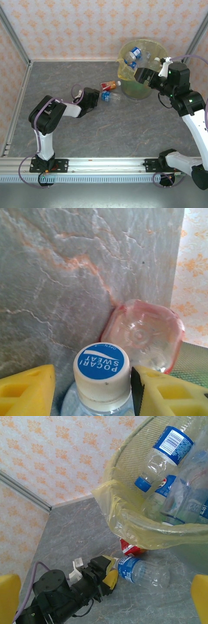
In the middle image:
Prompt: Can you tell how far the blue-topped cap @ 101,370 is from the camera (centimetres)? Just the number.
Response: 8.5

Prompt: Determine the distance from the blue-topped cap @ 101,370 to the surface at 0,253. [centimetres] Just the number.
Response: 6.7

Prompt: Could you work out the distance between the surface at 75,257 and the surface at 171,222 (centimetres)? Just the number.
Response: 21.1

Prompt: Which of the surface at 116,262 and the surface at 180,390 is at the greater distance from the camera?
Response: surface at 116,262

Prompt: For this photo, is the surface at 194,250 or the surface at 171,222 closer to the camera?
Response: surface at 171,222

Prompt: How far does the camera sit from the surface at 75,257 (centimetres)? Just the number.
Response: 9.2

